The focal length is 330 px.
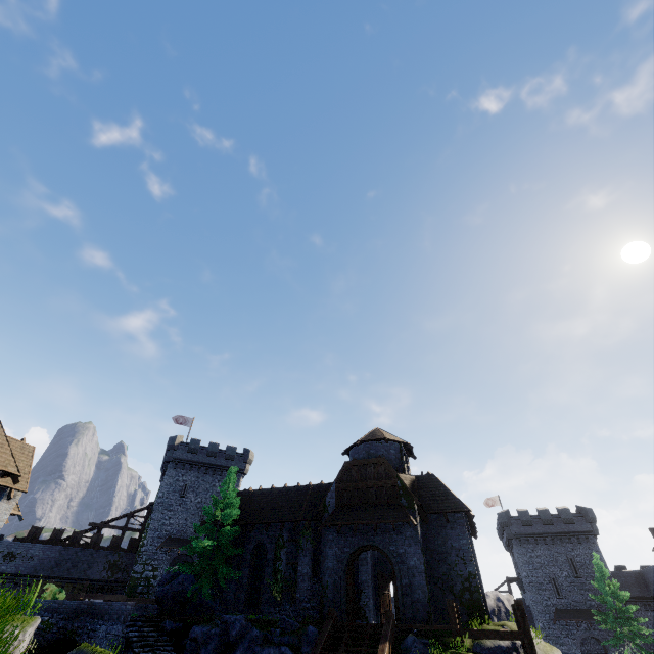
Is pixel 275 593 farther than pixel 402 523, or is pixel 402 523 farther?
pixel 275 593

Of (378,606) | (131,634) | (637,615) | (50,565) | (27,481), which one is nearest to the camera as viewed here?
(131,634)

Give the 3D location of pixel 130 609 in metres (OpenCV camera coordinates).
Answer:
(-10.42, 14.97, 17.33)

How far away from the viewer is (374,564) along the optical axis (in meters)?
29.0

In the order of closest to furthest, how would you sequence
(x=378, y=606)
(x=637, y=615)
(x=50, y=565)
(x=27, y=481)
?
1. (x=27, y=481)
2. (x=378, y=606)
3. (x=50, y=565)
4. (x=637, y=615)

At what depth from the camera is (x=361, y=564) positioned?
88.5ft

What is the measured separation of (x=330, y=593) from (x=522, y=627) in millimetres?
10303

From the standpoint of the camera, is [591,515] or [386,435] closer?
[386,435]

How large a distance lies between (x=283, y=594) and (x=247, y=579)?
310 cm

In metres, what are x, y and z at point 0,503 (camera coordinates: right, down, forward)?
(-20.25, 10.93, 20.28)

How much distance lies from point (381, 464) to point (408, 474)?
4.27 m

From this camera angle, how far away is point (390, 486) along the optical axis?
2239 centimetres

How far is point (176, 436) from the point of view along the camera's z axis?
44.5 meters

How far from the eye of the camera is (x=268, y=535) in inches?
1022

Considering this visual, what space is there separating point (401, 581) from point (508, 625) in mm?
5923

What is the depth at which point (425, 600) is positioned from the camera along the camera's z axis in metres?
18.0

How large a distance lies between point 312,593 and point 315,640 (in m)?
7.20

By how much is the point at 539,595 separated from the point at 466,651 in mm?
39474

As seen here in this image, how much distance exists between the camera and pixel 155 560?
36.7 metres

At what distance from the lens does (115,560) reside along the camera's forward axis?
3678 cm

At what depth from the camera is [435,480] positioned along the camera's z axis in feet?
83.1

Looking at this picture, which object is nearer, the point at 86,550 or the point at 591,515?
the point at 86,550

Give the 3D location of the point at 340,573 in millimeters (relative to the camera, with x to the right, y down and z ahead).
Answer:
(850, 15200, 20141)
